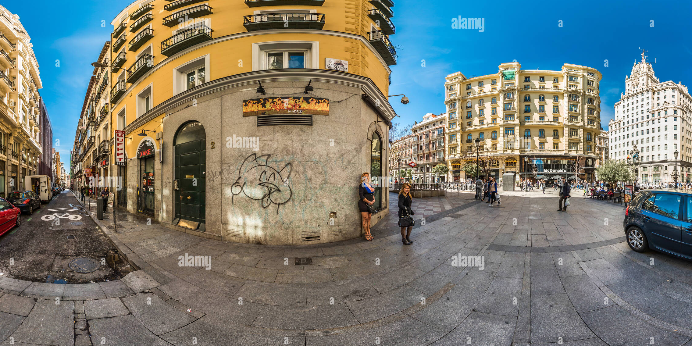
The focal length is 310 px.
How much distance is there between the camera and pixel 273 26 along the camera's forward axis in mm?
10655

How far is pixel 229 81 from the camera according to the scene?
10.2 meters

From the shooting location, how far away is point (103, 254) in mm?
8389

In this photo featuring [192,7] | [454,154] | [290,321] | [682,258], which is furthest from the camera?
[454,154]

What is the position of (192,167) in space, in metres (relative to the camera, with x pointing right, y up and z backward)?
(-5.49, 0.17, -11.92)

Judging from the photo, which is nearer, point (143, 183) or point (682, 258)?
point (682, 258)

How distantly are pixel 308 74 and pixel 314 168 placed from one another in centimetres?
281

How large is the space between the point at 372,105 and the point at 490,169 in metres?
56.0

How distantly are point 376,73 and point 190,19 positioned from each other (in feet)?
25.7

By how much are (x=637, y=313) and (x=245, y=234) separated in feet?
29.4

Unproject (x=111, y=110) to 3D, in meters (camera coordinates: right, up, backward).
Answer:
(-14.45, 3.88, -21.15)

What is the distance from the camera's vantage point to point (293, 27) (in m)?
10.5

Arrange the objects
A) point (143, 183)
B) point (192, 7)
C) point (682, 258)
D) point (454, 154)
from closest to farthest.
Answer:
point (682, 258) < point (192, 7) < point (143, 183) < point (454, 154)

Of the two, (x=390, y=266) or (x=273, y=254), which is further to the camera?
(x=273, y=254)

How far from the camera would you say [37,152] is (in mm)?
50844

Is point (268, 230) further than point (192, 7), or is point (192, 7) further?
point (192, 7)

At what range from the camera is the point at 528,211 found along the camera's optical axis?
13.5 m

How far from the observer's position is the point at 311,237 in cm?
897

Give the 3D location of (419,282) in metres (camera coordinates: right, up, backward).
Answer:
(1.32, -1.90, -5.15)

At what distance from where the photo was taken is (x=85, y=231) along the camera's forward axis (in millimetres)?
12092

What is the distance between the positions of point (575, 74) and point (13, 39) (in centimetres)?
8260

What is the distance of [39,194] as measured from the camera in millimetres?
30995

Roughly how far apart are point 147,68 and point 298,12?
29.6 ft
